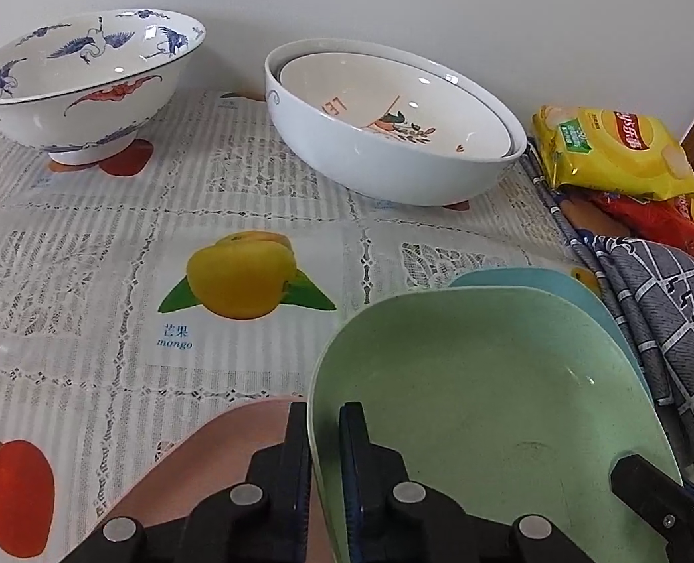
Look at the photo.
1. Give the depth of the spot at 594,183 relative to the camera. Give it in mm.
329
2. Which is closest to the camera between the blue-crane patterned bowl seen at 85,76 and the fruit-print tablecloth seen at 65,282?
fruit-print tablecloth
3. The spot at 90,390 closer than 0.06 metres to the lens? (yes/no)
no
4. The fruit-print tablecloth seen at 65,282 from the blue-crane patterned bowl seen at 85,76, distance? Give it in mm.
211
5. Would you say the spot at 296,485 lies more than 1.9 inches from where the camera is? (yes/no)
yes
